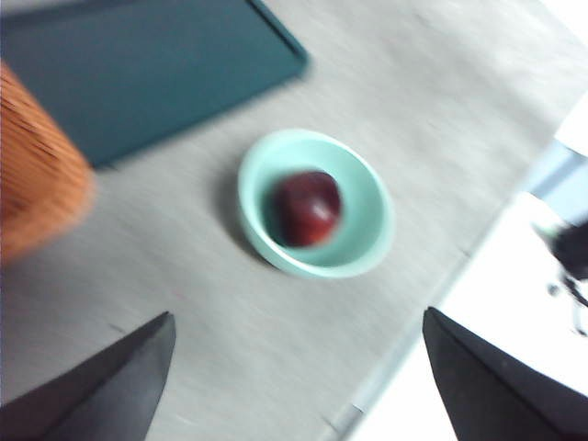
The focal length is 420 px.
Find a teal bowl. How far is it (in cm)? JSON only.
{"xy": [358, 245], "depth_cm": 33.1}
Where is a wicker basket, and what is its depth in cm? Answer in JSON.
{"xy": [46, 175], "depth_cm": 24.6}
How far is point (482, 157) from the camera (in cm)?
50.1
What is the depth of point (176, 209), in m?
0.322
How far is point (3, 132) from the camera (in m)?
0.254
